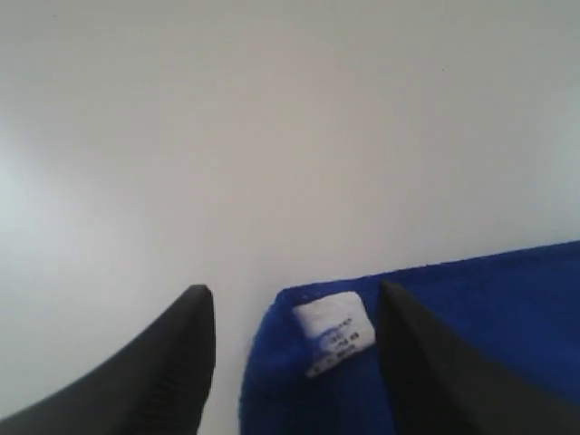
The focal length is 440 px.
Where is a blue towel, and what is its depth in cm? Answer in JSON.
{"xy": [512, 303], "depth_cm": 15.9}
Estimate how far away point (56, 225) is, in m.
0.19
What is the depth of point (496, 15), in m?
0.23
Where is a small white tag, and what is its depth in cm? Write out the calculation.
Position in the image: (335, 321)
Endpoints: (321, 298), (342, 359)
Apparent span = √((342 − 321)² + (359 − 298)²) = 65 px
Physical span ≈ 2.2 cm
Depth = focal length × physical span ÷ apparent span = 440 × 2.2 ÷ 65 = 14.9 cm
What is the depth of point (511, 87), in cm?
21.0
